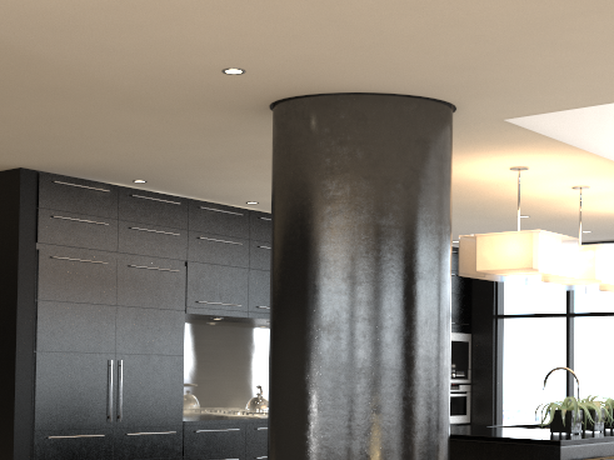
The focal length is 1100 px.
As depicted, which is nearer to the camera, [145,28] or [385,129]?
[145,28]

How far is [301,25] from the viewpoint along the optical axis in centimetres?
428

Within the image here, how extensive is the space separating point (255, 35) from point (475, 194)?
13.5ft

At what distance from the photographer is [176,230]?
829cm

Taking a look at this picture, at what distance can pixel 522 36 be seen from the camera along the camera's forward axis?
4.44m

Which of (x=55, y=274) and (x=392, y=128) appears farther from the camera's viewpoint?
(x=55, y=274)

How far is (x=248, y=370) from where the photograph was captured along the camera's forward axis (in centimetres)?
987

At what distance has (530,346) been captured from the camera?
11356 mm

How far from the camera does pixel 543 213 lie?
9132 mm

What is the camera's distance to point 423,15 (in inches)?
164

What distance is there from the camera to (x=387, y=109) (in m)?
5.31

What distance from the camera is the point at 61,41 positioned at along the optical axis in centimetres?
447

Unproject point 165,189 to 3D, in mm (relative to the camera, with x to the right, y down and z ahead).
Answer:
(-1033, -295, 8062)

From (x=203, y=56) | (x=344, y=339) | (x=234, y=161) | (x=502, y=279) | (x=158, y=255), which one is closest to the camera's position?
(x=203, y=56)

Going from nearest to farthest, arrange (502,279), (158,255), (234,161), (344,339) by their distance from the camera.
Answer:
(344,339) < (234,161) < (502,279) < (158,255)

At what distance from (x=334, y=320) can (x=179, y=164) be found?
2307 mm

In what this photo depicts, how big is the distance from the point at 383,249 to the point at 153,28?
1578mm

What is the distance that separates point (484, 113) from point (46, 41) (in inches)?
90.5

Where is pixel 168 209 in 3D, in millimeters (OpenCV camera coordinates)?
(-1037, -153, 8230)

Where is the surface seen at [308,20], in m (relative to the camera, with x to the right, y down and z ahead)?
(0.00, -0.78, 4.23)

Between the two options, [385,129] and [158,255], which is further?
[158,255]

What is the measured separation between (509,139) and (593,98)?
0.95 m

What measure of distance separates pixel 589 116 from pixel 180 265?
320 cm
